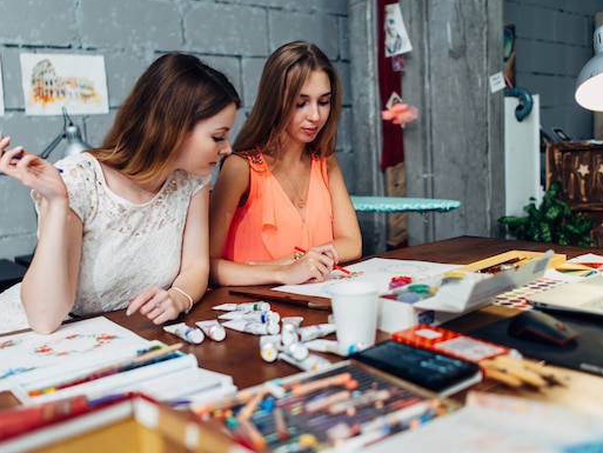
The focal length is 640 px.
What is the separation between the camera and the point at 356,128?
3.40 m

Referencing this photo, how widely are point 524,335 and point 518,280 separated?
0.53 ft

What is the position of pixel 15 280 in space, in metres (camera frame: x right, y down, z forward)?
(-0.90, 0.17, 2.00)

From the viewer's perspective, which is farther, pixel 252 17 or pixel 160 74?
pixel 252 17

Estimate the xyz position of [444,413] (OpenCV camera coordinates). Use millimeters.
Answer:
(141, 184, 634)

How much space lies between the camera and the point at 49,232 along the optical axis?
1.20 meters

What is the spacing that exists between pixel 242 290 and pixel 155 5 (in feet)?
5.71

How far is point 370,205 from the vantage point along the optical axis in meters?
2.38

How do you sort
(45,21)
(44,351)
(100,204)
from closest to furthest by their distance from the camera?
(44,351), (100,204), (45,21)

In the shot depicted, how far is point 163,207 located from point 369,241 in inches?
80.0

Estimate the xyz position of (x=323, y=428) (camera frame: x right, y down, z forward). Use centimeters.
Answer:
(2, 19, 60)

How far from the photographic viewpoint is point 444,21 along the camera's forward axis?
3.07 m

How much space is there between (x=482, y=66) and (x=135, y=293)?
2.19 meters

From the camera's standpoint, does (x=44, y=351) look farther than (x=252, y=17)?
No

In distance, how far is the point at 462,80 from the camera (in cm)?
307

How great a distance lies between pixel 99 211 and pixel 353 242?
2.62 feet

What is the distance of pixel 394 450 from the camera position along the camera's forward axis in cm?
56

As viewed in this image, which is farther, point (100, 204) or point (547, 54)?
point (547, 54)

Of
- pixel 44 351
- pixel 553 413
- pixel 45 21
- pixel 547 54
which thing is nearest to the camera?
pixel 553 413

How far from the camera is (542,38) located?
4.78m

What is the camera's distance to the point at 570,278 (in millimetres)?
1321

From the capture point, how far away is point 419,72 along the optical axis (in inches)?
125

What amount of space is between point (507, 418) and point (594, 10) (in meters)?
5.57
